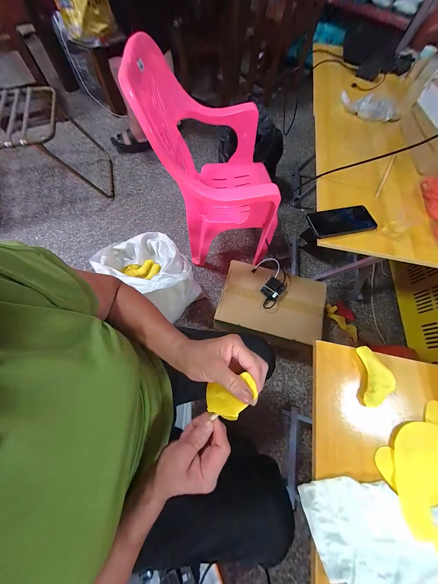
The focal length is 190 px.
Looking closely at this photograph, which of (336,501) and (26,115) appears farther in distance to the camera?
(26,115)

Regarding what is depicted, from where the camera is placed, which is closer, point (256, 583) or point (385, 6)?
point (256, 583)

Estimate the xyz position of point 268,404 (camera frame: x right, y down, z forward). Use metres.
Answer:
(0.207, 0.477, 0.803)

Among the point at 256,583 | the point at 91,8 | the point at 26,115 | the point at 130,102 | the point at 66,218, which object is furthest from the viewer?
the point at 26,115

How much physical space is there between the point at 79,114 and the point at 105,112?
0.37 meters

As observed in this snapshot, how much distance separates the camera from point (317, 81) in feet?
2.82

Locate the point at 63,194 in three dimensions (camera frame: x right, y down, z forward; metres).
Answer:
(-0.984, -0.616, 1.198)

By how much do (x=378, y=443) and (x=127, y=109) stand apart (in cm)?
235.4

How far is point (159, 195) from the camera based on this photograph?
3.953 feet

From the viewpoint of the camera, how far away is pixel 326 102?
846 mm

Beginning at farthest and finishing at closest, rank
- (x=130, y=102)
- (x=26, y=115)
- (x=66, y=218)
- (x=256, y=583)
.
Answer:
(x=26, y=115), (x=66, y=218), (x=256, y=583), (x=130, y=102)

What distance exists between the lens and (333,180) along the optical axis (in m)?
0.54

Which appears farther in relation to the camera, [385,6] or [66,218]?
[385,6]

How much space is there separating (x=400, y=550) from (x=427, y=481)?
10.8 centimetres

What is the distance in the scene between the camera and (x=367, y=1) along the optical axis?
1460mm

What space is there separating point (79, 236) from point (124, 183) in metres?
0.46

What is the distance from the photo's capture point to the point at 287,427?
749 mm

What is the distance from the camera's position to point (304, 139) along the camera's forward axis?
4.818ft

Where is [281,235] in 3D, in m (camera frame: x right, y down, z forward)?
(0.378, -0.341, 1.157)

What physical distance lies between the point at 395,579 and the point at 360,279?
1039 mm

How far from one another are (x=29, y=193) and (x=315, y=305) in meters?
1.76

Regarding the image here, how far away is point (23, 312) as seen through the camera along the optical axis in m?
0.16

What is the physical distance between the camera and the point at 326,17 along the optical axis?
1.49 m
